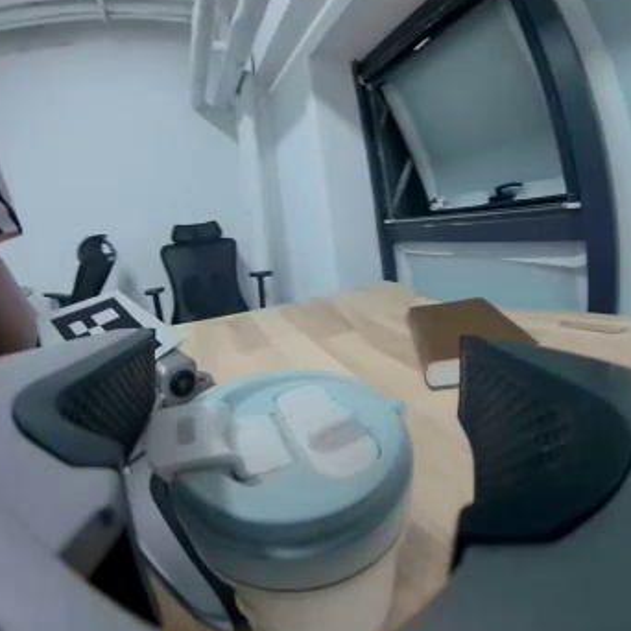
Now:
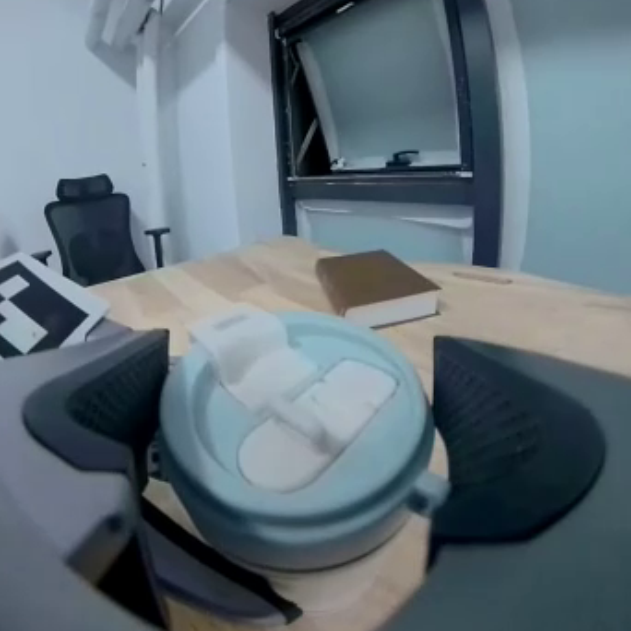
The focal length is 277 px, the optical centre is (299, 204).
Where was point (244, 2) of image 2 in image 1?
[327, 54]
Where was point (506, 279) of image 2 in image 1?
[620, 327]
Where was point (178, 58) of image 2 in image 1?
[273, 112]
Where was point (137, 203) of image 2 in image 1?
[243, 247]
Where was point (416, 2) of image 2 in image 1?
[490, 26]
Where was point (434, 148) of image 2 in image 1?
[537, 178]
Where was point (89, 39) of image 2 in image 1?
[194, 103]
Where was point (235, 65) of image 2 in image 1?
[324, 114]
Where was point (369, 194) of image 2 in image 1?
[471, 234]
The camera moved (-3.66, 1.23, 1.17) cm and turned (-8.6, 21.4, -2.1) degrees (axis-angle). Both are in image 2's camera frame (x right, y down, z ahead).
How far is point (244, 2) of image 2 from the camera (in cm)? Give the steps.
In image 1: (327, 54)
Lens distortion: too large to triangulate
Estimated depth ≈ 113.7 cm
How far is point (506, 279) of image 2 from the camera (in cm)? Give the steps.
In image 1: (620, 327)
Lens distortion: too large to triangulate
Estimated depth ≈ 48.2 cm
